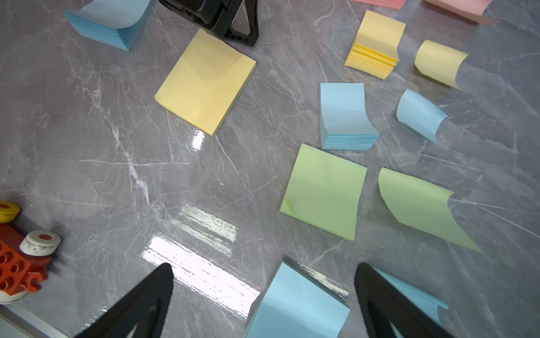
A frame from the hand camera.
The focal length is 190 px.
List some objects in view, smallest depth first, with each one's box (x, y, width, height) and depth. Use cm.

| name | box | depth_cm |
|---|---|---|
| blue sticky note pad | [244, 262, 105, 76] | 18.7 |
| green sticky note | [378, 168, 104, 84] | 20.3 |
| green sticky note | [280, 144, 87, 97] | 20.4 |
| blue sticky note | [320, 83, 60, 67] | 20.8 |
| yellow sticky note pad | [345, 10, 61, 69] | 21.3 |
| blue sticky note | [397, 89, 50, 54] | 22.4 |
| yellow sticky note | [155, 29, 101, 107] | 23.0 |
| yellow sticky note | [414, 40, 54, 49] | 23.4 |
| yellow sticky note | [355, 10, 51, 51] | 23.8 |
| blue sticky note | [64, 0, 90, 51] | 24.4 |

